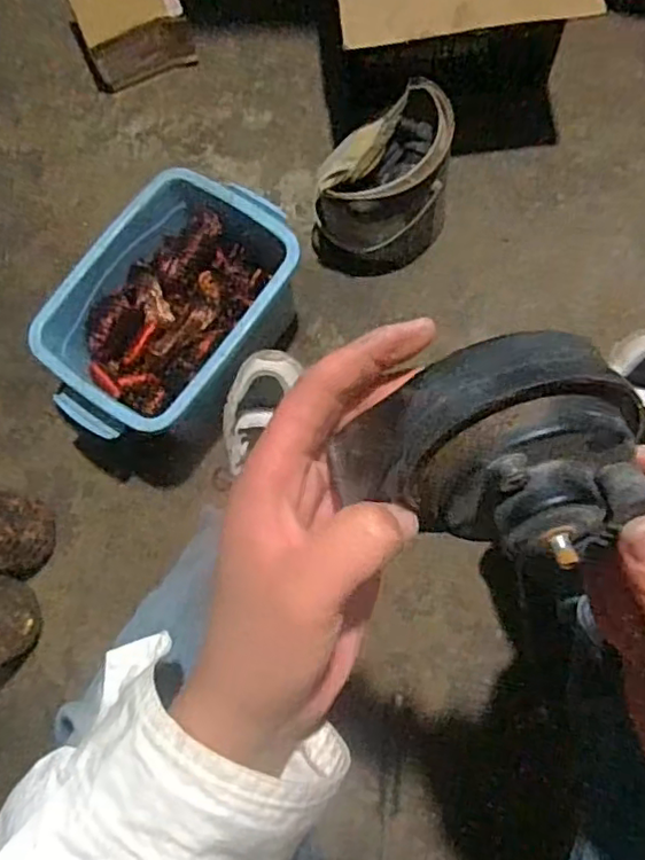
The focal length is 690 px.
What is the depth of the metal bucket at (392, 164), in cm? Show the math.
Edges: (411, 80), (387, 273)
Physical size ≈ 22.8 cm
Size in the image = √((411 − 387)² + (273 − 80)²) = 194 px
Depth = focal length × physical size / size in the image = 690 × 22.8 / 194 = 81.1 cm
